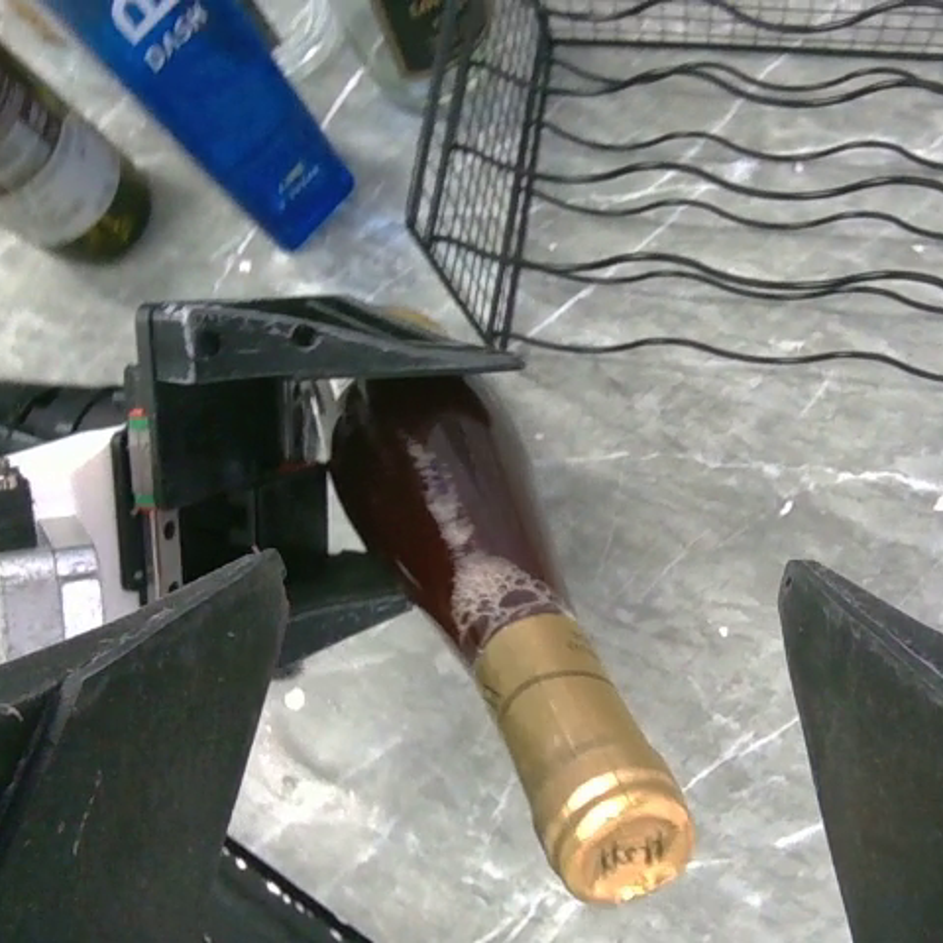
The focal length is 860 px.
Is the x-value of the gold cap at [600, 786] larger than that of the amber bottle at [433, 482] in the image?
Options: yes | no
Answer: yes
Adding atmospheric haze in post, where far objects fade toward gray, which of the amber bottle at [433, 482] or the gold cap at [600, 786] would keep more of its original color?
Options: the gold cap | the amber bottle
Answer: the gold cap
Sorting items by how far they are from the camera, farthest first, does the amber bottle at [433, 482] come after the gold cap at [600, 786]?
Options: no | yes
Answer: no
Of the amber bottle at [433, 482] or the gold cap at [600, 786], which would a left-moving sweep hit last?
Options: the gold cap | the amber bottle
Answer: the amber bottle
